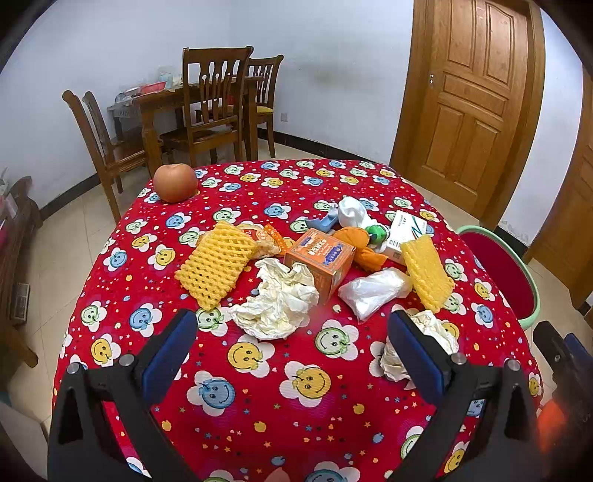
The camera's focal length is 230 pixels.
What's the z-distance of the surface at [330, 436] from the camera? approximately 0.120 metres
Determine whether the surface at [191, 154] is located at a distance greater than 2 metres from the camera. no
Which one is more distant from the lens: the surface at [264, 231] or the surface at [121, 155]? the surface at [121, 155]
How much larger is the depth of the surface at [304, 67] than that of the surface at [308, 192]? approximately 1.196 metres
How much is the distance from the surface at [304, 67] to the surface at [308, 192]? approximately 1.905 metres
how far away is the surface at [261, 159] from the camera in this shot approximately 1.860 metres
